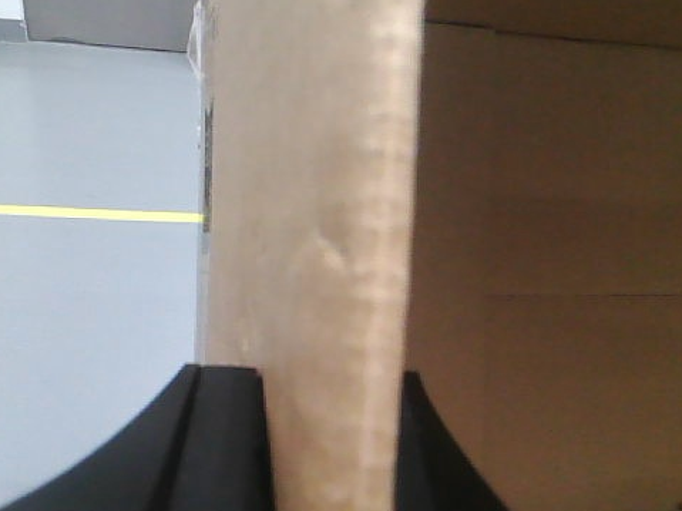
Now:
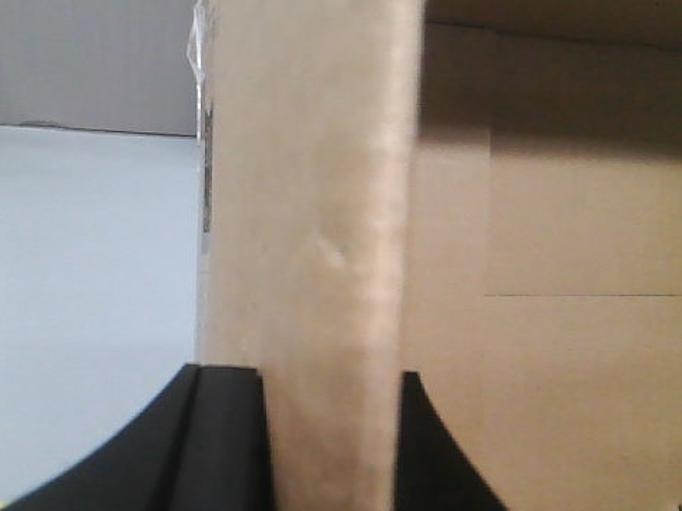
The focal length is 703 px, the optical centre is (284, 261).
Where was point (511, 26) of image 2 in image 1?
[510, 27]
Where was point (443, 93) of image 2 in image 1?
[442, 93]
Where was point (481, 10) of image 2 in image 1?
[480, 11]
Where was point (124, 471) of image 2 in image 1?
on the gripper
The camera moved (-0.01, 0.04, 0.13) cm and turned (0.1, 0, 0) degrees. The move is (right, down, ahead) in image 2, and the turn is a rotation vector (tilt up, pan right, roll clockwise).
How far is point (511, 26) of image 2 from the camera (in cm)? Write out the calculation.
Same point in image 1: (510, 27)
Lens distortion: small
With the camera's turn undone = (510, 27) rotated by (-0.1, 0, 0) degrees = (510, 28)
Shift in y = 28 - 26 = 2 px, too small to triangulate
Depth by eye ≈ 33.0 cm
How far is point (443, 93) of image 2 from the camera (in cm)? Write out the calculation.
Same point in image 1: (442, 93)
Lens distortion: small
With the camera's turn undone = (442, 93) rotated by (-0.1, 0, 0) degrees = (442, 94)
Shift in x = 442 - 443 = -1 px, too small to triangulate
Depth by eye ≈ 31.8 cm
